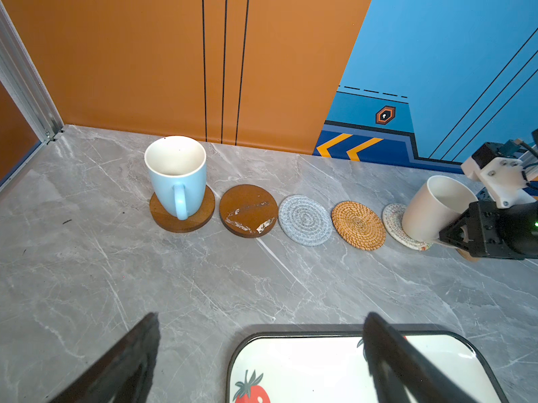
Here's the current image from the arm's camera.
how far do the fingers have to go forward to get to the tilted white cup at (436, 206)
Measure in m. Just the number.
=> 0.261
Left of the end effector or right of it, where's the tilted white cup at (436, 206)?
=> right
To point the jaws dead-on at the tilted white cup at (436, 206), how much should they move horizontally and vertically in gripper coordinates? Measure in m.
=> 0.291 right and 0.091 down
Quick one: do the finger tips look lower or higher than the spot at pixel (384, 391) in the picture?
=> higher
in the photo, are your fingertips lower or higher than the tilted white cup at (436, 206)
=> lower
